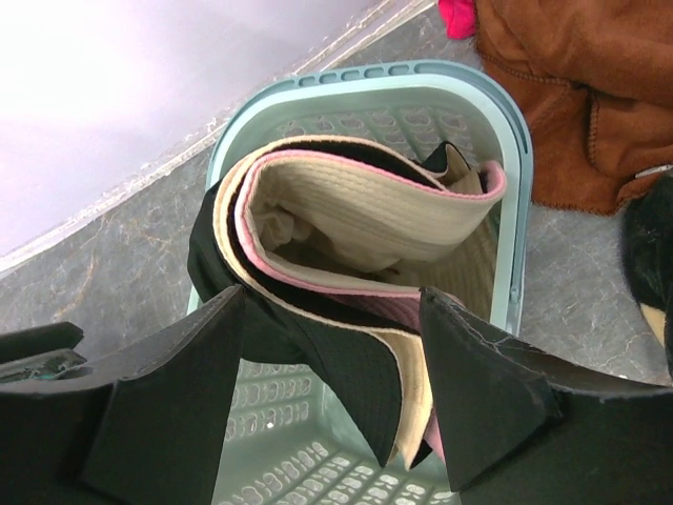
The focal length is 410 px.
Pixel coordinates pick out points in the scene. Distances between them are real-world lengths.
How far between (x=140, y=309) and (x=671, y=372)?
55.1cm

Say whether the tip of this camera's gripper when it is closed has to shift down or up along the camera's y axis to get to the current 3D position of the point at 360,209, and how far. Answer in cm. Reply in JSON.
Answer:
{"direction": "up", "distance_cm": 3.5}

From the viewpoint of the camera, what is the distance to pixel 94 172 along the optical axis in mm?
536

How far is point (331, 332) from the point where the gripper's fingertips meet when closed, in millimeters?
63

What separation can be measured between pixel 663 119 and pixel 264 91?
0.27 m

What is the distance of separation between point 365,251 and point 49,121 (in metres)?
0.43

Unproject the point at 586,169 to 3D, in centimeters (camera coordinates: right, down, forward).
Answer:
(19.6, -6.6, 31.9)

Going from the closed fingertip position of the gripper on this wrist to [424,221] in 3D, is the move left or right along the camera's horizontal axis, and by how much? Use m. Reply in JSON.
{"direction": "right", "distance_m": 0.039}

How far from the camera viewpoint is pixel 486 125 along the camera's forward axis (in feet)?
0.64

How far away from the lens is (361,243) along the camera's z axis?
0.631ft

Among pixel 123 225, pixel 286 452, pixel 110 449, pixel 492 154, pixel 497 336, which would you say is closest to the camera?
pixel 110 449

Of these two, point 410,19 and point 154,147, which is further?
point 154,147

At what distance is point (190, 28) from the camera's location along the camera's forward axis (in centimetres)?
38.2

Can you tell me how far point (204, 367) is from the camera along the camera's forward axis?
0.334 feet

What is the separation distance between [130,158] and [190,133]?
0.09m

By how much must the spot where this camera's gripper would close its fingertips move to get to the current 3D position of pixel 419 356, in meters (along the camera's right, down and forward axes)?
(0.043, 0.035, 0.057)

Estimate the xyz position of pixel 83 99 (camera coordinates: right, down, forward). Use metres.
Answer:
(-0.263, -0.161, 0.423)

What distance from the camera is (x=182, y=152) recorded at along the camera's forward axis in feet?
1.75

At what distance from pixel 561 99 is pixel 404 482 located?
0.33 m

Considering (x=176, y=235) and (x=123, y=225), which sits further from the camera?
(x=123, y=225)

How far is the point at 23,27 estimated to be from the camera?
1.124 feet

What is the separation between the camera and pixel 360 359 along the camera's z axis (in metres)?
0.21

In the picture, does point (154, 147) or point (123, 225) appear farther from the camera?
point (123, 225)

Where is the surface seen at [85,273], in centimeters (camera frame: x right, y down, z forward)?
(-37.6, 2.9, 61.1)

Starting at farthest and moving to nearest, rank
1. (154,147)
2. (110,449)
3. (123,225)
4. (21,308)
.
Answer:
(21,308) → (123,225) → (154,147) → (110,449)

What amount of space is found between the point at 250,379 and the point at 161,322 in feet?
0.84

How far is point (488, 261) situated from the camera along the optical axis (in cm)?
19.7
